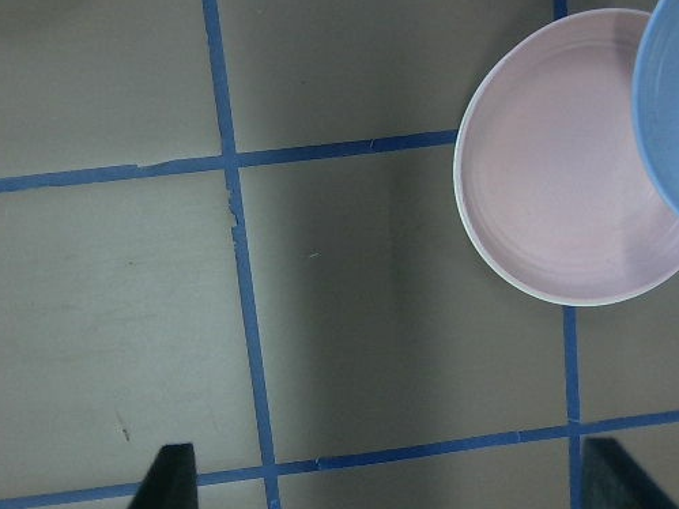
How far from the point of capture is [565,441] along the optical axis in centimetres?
52.3

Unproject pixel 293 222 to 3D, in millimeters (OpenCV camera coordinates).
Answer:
(-34, -23, 465)

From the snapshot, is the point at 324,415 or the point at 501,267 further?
the point at 324,415

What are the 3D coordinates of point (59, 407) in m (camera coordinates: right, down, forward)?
(-0.213, 0.116, 0.490)

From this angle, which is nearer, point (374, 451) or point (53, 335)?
point (53, 335)

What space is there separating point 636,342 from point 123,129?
421 millimetres

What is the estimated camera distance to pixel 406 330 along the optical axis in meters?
0.492

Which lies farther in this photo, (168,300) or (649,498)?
(168,300)

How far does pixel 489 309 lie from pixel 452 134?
0.138 metres

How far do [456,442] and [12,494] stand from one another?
1.151ft

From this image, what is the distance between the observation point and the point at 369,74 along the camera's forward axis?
17.40 inches

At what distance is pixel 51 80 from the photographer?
0.430 meters

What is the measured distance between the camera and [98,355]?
0.482 m

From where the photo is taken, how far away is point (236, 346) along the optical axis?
1.596 ft

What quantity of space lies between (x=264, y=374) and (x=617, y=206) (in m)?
0.292

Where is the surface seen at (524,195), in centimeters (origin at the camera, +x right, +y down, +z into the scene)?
(13.4, -4.3, 46.0)

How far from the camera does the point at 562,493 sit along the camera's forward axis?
53.5 cm

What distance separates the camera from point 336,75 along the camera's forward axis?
44.1 cm

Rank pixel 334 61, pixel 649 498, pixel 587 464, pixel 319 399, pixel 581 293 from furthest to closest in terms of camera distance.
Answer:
1. pixel 319 399
2. pixel 581 293
3. pixel 334 61
4. pixel 587 464
5. pixel 649 498

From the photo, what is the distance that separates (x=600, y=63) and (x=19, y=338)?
46.3cm

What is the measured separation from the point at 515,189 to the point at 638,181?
9.3 centimetres

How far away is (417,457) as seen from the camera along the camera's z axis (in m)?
0.519

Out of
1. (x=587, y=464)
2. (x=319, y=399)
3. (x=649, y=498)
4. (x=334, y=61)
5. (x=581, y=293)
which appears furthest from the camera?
(x=319, y=399)
